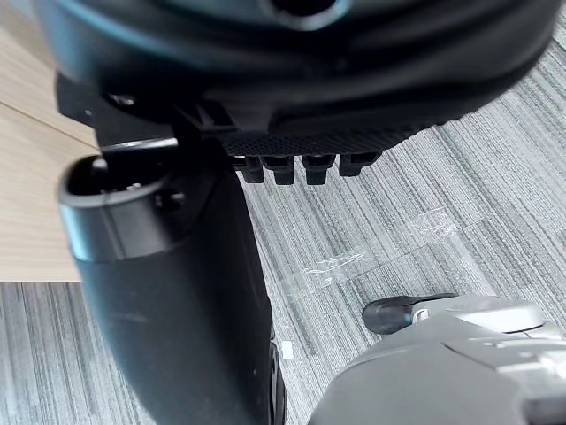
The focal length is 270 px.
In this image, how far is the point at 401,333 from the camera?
13.0cm

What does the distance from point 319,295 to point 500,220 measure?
0.410 m

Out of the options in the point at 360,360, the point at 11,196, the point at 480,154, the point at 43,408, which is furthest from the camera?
the point at 43,408

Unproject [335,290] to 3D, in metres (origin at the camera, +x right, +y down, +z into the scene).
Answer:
(0.108, 0.172, 0.614)

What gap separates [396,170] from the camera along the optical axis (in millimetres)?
623

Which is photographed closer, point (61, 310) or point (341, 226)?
point (341, 226)

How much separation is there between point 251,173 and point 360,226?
1.751 ft

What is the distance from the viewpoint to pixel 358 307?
0.595m

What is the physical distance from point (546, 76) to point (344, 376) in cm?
80.7

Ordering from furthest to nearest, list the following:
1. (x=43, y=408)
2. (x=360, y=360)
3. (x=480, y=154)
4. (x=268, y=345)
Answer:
(x=43, y=408), (x=480, y=154), (x=360, y=360), (x=268, y=345)

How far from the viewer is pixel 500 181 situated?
560mm

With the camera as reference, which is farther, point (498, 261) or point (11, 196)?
point (498, 261)

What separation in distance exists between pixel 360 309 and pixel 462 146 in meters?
0.428

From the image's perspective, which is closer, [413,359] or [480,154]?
[413,359]

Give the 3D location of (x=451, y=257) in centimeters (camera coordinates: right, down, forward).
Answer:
(34.3, 8.6, 56.2)

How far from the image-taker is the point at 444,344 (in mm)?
102

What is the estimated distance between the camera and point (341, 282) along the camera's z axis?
0.613 metres

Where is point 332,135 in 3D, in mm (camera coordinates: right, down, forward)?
(11, -20, 66)

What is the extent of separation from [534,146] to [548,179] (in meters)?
0.074

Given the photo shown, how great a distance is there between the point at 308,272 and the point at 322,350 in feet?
0.570

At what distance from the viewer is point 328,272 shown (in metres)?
0.624

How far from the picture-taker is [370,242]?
61.1 cm

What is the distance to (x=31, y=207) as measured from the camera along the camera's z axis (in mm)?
437
